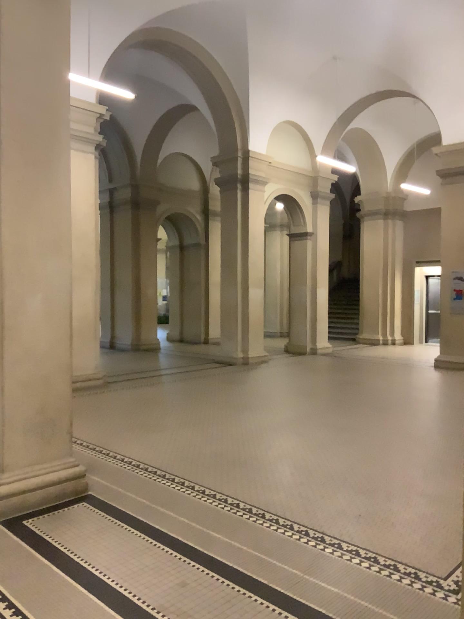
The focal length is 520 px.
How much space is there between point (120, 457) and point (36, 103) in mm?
3063

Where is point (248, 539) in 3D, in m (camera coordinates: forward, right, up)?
(3.27, 0.11, -1.49)

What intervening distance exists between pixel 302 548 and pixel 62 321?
2350 mm

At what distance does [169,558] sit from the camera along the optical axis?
9.95 ft

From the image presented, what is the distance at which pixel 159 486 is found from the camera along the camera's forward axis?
416 cm

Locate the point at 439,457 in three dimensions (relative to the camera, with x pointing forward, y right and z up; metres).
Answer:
(4.80, 1.94, -1.43)

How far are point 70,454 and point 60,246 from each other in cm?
167

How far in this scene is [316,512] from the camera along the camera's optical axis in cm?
368

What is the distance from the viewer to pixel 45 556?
308 cm

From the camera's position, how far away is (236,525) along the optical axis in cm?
347

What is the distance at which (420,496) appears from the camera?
13.1 feet

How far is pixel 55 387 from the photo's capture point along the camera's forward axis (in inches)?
156

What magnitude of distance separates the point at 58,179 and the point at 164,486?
255 centimetres

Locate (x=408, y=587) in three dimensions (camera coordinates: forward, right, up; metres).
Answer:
(2.73, 0.94, -1.51)

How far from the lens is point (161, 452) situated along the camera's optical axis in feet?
16.0

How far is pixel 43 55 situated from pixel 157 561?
141 inches

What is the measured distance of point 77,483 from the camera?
13.1ft
